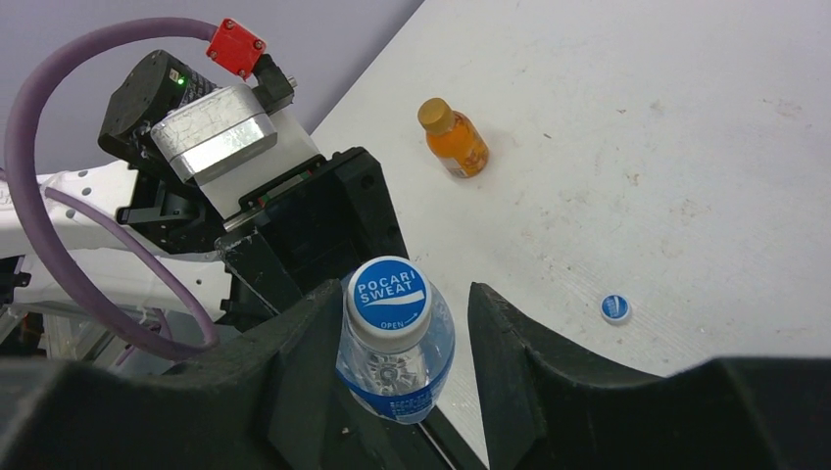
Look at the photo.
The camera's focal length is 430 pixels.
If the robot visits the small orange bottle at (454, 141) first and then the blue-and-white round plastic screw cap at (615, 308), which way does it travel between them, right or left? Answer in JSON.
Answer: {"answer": "right"}
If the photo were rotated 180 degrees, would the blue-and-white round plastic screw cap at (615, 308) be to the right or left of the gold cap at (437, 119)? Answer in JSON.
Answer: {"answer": "left"}
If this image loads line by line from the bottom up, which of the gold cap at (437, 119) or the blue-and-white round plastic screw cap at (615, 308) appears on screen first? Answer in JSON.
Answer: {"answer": "the blue-and-white round plastic screw cap"}
